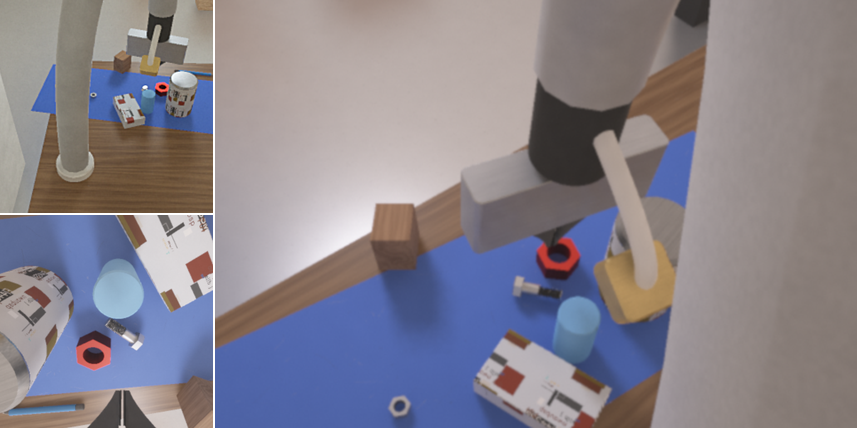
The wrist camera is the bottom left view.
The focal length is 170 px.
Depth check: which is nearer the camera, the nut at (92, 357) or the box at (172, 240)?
box
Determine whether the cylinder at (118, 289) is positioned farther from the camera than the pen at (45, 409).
Nope
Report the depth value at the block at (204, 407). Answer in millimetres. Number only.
193
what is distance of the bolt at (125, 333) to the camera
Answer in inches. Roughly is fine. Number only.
7
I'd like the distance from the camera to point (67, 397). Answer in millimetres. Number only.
262
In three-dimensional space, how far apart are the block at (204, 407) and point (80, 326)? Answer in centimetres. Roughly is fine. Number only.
18
